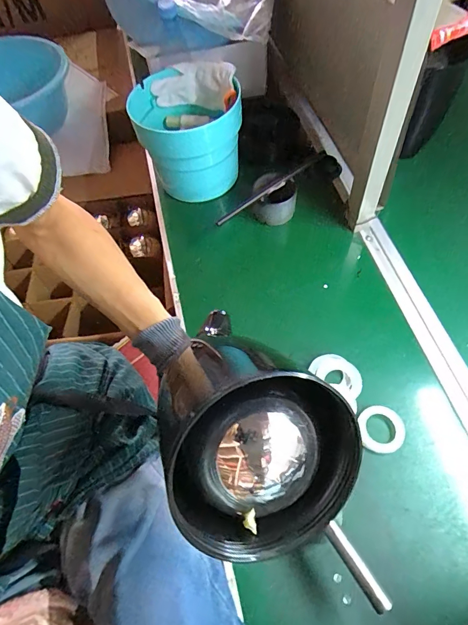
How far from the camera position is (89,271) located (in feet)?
1.39

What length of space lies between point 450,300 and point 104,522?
2.881 feet

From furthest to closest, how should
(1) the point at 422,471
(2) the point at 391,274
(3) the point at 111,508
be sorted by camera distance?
(2) the point at 391,274 > (1) the point at 422,471 > (3) the point at 111,508

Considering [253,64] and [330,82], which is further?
[330,82]

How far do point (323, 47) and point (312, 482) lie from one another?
2.937ft

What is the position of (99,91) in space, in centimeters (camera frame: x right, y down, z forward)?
(-40.7, -66.6, 116.7)

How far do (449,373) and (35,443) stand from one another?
0.53 metres

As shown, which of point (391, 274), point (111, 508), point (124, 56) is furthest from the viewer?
point (124, 56)

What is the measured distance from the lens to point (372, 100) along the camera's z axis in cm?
89.6

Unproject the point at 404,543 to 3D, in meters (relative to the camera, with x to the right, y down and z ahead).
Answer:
(0.194, 0.263, 0.440)

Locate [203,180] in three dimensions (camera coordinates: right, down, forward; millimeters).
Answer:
(-52, -228, 669)

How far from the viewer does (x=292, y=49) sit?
3.065 feet

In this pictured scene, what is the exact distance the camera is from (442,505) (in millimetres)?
456

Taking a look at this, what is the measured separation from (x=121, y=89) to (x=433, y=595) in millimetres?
1432

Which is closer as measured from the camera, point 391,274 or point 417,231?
point 391,274

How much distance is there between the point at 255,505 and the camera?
0.27 metres

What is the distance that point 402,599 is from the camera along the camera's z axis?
0.41 metres

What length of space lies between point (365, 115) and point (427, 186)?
260mm

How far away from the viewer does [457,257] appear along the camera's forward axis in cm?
89.2

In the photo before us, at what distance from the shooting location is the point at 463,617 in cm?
40.3

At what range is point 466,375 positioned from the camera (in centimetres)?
53.3

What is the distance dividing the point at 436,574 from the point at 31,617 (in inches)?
17.11

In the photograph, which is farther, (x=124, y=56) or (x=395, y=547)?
(x=124, y=56)
